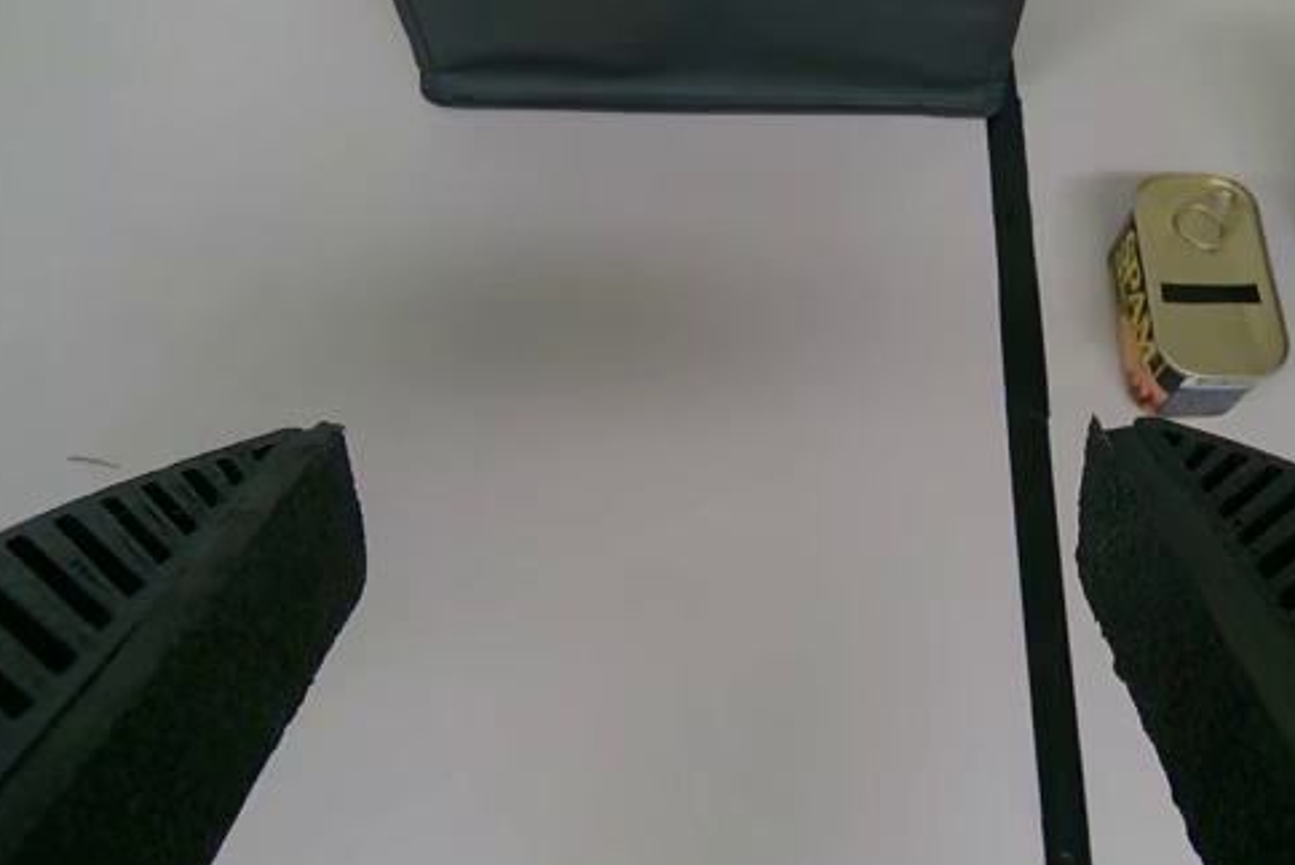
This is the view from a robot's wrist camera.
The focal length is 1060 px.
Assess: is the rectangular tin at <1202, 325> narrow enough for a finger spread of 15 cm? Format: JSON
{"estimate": true}
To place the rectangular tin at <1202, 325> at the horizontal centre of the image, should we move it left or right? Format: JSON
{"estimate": "left"}
